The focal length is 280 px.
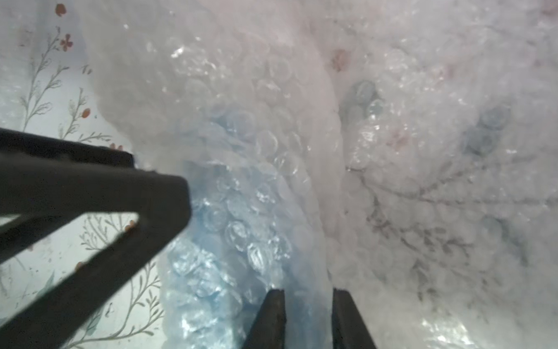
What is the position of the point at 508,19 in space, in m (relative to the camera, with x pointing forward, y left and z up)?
(0.112, -0.107, 0.067)

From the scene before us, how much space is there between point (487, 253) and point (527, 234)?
18 mm

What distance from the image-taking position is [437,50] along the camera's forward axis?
0.124 metres

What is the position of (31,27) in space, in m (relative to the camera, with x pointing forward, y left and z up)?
(0.232, 0.192, 0.108)

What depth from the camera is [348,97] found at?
140mm

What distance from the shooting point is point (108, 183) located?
0.236ft

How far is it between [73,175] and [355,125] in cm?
11.4

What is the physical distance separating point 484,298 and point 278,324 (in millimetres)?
99

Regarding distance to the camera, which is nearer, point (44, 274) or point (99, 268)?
point (99, 268)

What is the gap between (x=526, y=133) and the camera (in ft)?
0.363

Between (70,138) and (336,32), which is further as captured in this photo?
(70,138)

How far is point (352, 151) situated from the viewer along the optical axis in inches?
5.48

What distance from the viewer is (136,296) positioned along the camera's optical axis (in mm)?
189

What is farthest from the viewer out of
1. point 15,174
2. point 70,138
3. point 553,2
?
point 70,138

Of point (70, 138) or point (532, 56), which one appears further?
point (70, 138)

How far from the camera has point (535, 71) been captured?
0.356 feet

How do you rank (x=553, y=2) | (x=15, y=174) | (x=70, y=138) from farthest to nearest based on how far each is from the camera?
1. (x=70, y=138)
2. (x=553, y=2)
3. (x=15, y=174)

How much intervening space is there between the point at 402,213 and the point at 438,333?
0.171 ft

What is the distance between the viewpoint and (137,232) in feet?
0.257

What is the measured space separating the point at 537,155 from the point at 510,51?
0.149ft

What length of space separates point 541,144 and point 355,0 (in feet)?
0.359

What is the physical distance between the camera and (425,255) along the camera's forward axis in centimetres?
12.7

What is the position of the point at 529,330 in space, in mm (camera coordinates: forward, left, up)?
(112, -107, -62)
